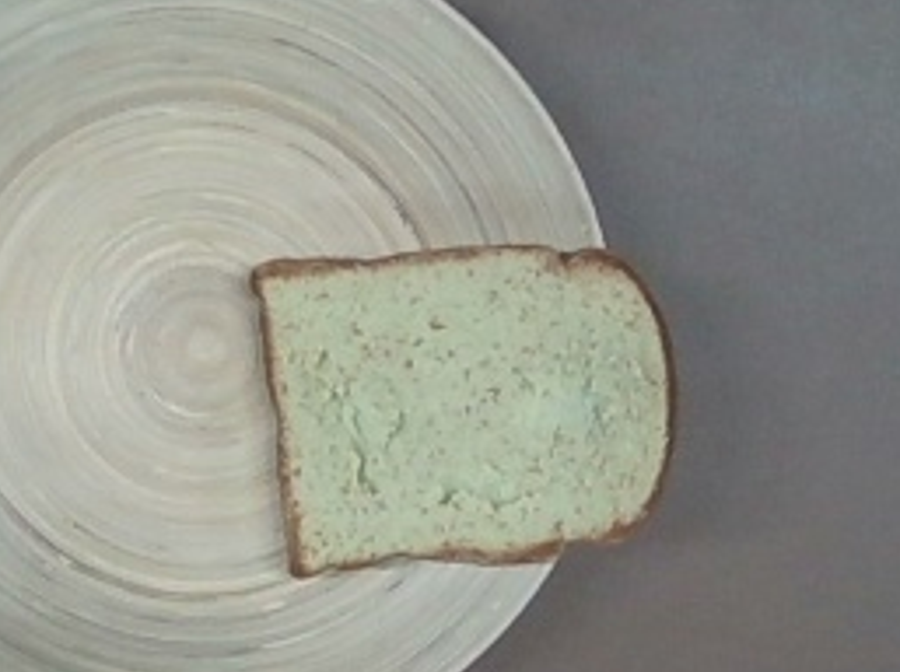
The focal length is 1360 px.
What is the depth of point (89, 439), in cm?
51.3
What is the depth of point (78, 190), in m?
0.493
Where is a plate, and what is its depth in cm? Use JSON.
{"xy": [12, 393], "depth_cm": 50.7}
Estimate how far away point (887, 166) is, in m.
0.505
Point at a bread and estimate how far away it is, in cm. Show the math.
Location: (460, 407)
Endpoints: (279, 419), (674, 394)
Size in pixels = sqrt((674 - 279)^2 + (419 - 394)^2) = 396 px
Real size ≈ 13.9 cm
Depth = focal length * real size / size in pixels = 1360 * 13.9 / 396 = 47.7 cm
